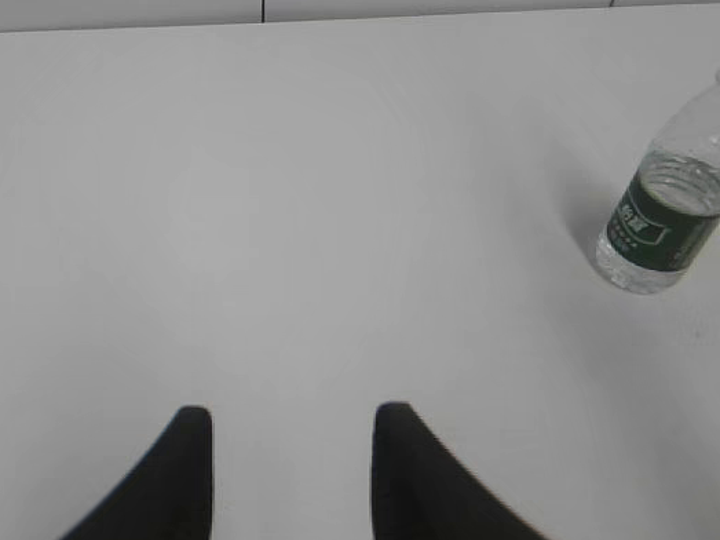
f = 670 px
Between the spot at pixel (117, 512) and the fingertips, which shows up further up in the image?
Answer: the fingertips
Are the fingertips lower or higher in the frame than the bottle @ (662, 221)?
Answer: lower
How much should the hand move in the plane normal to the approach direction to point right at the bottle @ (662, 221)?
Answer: right 8.2 in, then down 1.6 in
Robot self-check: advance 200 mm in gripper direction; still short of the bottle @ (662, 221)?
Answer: yes
